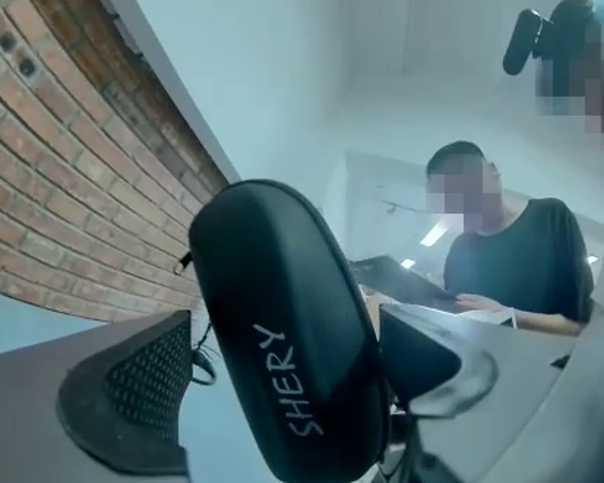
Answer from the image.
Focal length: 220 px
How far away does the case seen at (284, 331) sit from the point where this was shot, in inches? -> Approx. 4.0 in.
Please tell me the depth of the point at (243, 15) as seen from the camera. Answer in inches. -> Approx. 18.2 in.
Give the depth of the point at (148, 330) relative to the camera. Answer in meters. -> Approx. 0.087 m.
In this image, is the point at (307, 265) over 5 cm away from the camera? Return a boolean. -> True
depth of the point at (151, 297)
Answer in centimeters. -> Approx. 72.8 cm.
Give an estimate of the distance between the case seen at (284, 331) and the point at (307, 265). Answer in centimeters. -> Approx. 3.3 cm.
